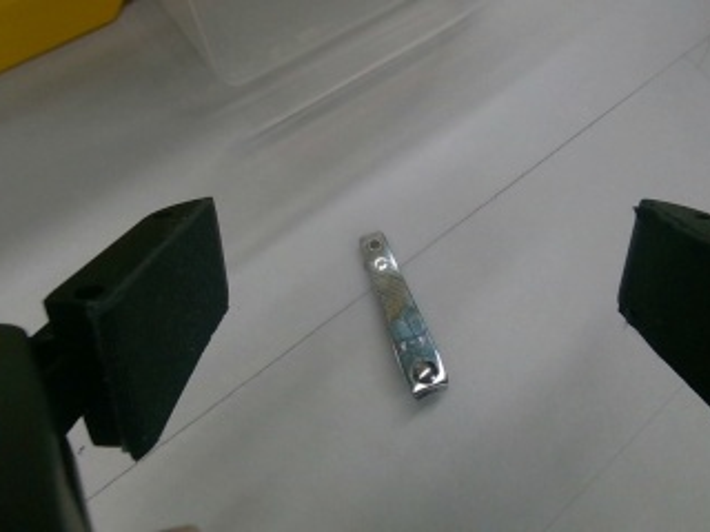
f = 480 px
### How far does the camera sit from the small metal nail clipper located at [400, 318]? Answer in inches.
approximately 6.3in

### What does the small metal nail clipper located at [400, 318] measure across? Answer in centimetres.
approximately 1.2cm

